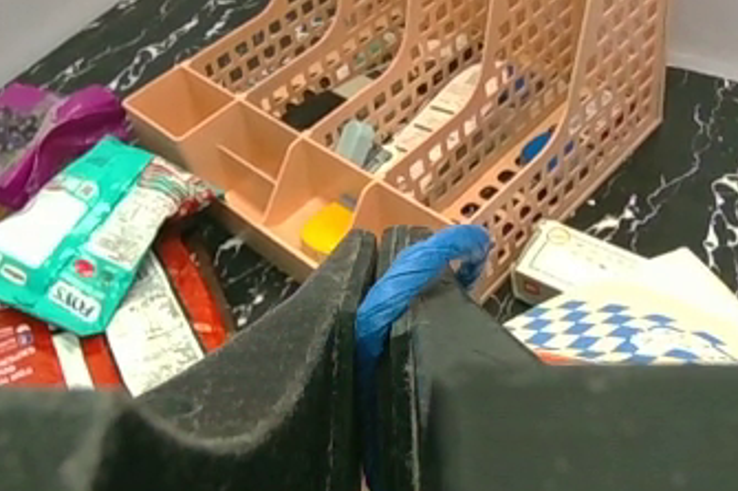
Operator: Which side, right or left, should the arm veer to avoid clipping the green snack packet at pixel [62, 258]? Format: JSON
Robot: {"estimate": "right"}
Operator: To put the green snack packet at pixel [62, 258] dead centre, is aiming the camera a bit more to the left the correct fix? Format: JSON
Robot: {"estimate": "yes"}
